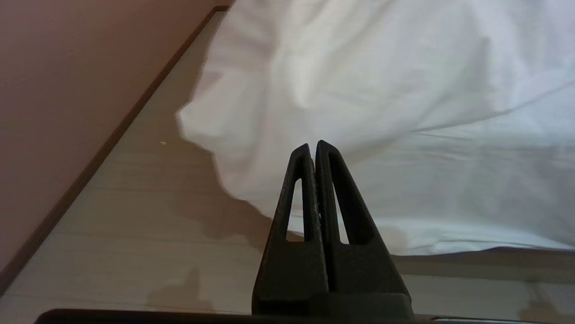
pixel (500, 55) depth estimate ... 39.5 cm
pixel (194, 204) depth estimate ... 101.8 cm
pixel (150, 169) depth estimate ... 113.7 cm
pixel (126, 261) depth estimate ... 88.1 cm
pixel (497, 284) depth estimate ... 79.6 cm
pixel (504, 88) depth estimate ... 41.0 cm
